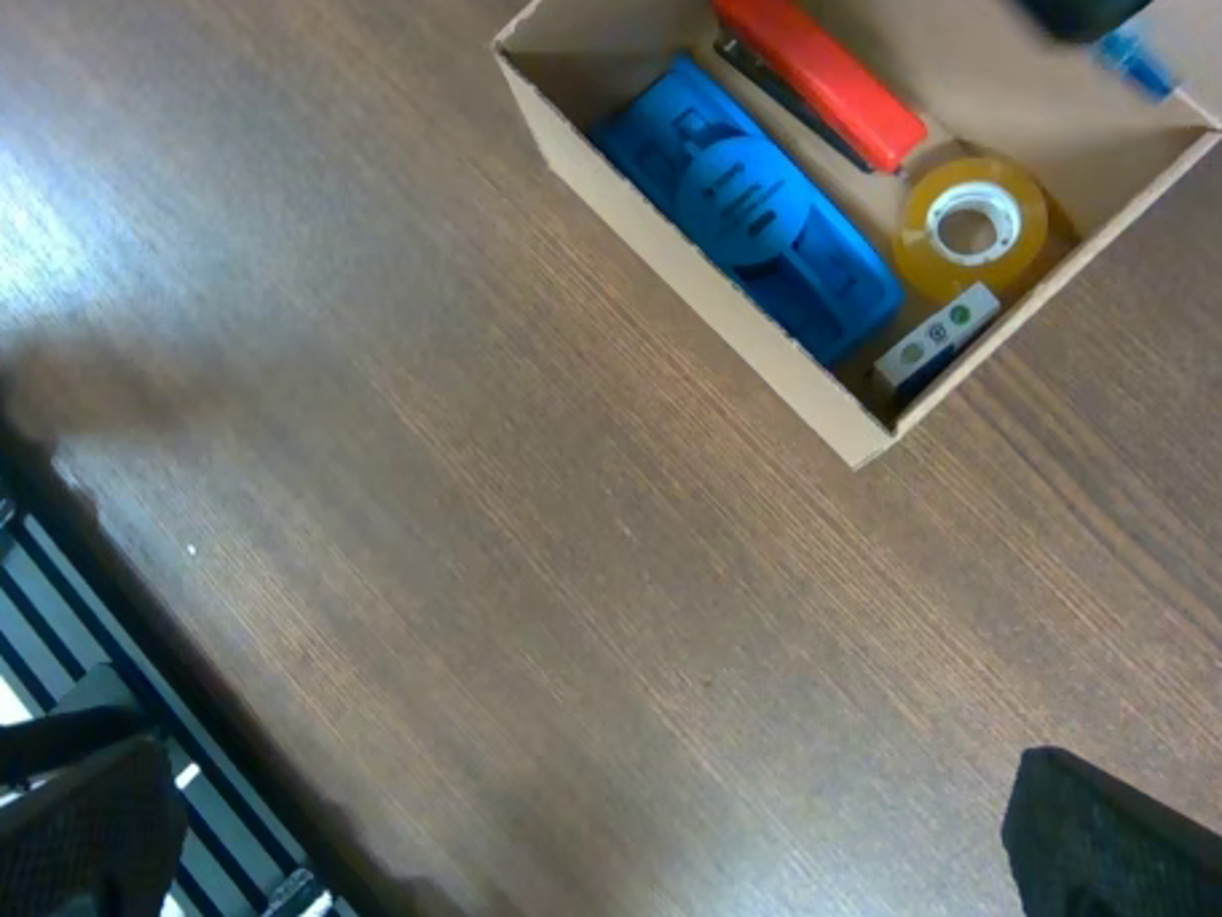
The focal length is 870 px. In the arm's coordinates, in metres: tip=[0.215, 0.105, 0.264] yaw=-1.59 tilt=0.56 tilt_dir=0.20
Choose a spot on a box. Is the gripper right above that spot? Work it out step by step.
Box: pixel (1014, 92)
Going straight down, the gripper lands at: (686, 621)
Offset right in the picture ≈ 0.123 m
Offset up in the picture ≈ 0.198 m
Picture right, in the arm's axes = (cos(yaw), sin(yaw)) = (cos(-1.59), sin(-1.59)) = (-0.019, -1.000)
Picture up, in the arm's axes = (-sin(yaw), cos(yaw)) = (1.000, -0.019)
Move = offset right · picture right + offset up · picture up = 0.123 · (-0.019, -1.000) + 0.198 · (1.000, -0.019) = (0.196, -0.127) m
New position = tip + move = (0.215, 0.105) + (0.196, -0.127) = (0.411, -0.022) m
Length of the move = √(0.196² + (-0.127)²) = 0.234 m
Lined up (within 0.02 m)? 0.234 ≥ 0.02, so no
